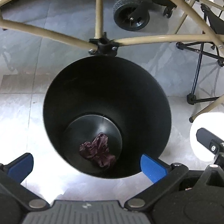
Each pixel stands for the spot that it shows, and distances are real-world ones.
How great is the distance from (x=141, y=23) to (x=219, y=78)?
1.713ft

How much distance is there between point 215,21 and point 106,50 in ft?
1.877

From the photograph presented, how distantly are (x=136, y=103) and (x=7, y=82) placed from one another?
470mm

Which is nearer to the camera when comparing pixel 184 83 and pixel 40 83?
pixel 40 83

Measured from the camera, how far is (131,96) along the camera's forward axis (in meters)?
0.396

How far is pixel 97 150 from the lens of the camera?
47.2 cm

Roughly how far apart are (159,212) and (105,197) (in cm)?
47.1

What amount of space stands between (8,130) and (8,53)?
13.31 inches

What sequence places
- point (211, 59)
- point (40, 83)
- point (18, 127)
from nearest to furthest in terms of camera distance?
1. point (18, 127)
2. point (40, 83)
3. point (211, 59)

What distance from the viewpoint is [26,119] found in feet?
1.644

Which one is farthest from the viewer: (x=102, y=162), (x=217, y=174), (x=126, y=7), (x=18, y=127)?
(x=126, y=7)

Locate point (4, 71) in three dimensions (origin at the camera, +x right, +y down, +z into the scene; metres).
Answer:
(-0.412, -0.160, 0.544)

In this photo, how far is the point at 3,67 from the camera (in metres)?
0.549

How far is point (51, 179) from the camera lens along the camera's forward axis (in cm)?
45.3

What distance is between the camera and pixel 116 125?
55.0 cm

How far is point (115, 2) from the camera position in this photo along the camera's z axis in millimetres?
657

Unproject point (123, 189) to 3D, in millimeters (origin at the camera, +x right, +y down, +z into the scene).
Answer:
(42, 240, 489)

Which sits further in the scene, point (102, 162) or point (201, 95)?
point (201, 95)

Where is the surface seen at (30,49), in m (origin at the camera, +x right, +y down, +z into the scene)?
(-0.331, -0.264, 0.604)

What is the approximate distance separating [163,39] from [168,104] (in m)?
0.114

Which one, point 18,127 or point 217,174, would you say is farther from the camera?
point 18,127

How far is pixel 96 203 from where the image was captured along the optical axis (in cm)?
6.0

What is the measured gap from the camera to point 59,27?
0.681 metres
